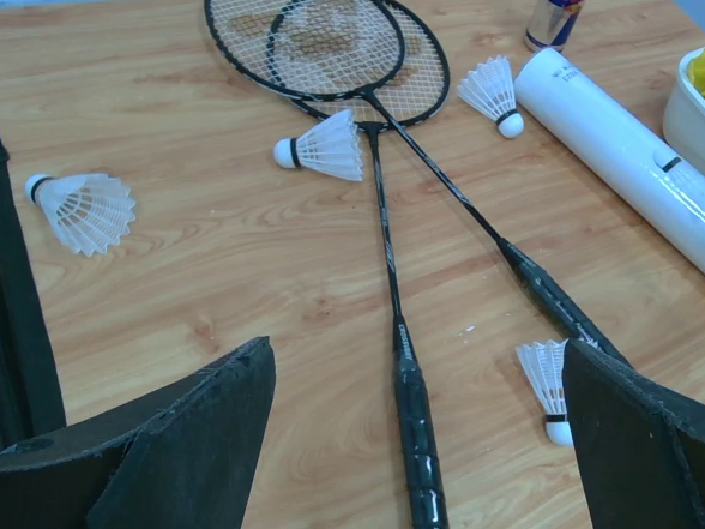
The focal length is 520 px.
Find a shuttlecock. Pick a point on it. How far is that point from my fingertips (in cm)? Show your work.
Where the fingertips would meet: at (418, 348), depth ≈ 14.9 cm
Shuttlecock: at (486, 90), depth ≈ 54.5 cm
Ahead = object depth - fingertip depth = 54.5 - 14.9 = 39.6 cm
Right of the fingertips ≈ 6.8 cm
Down from the fingertips ≈ -22.5 cm
Total distance = sqrt(ahead^2 + right^2 + down^2) = sqrt(39.6^2 + 6.8^2 + (-22.5)^2) = 46.1 cm
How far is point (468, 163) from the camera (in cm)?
53.4
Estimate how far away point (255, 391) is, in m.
0.131
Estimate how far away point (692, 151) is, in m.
0.568
